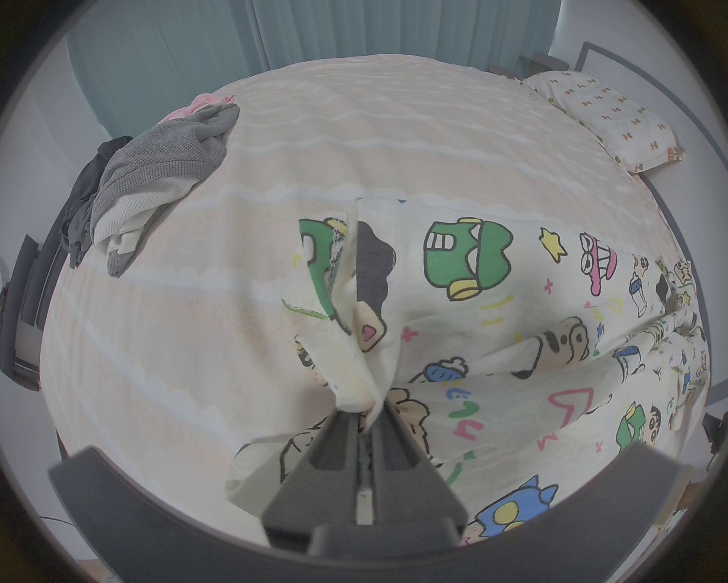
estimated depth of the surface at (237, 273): 10.4 cm
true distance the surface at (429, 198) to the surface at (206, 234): 16.2 cm
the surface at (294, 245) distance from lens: 10.9 cm
